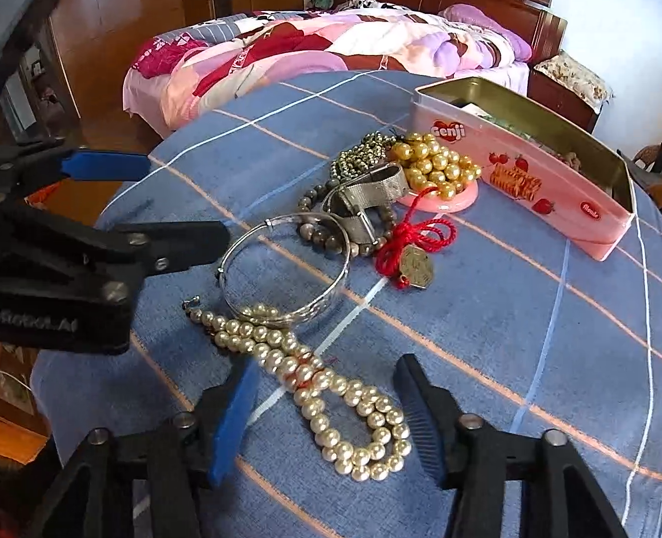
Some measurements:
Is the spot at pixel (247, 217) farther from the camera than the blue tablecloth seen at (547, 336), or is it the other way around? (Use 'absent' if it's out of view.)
Ranking the spot at pixel (247, 217) and the blue tablecloth seen at (547, 336) by depth, the farther comes out as the spot at pixel (247, 217).
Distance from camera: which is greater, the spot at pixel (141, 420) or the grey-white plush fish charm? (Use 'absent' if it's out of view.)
absent
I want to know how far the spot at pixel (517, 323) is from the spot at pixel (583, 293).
The distance of the spot at pixel (517, 323) from the spot at pixel (583, 293) is about 0.068 m.
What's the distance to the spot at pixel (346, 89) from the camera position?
Looking through the camera, the spot at pixel (346, 89) is about 0.303 m away.
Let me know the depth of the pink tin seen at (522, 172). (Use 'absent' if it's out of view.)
The depth of the pink tin seen at (522, 172) is 0.181 m.
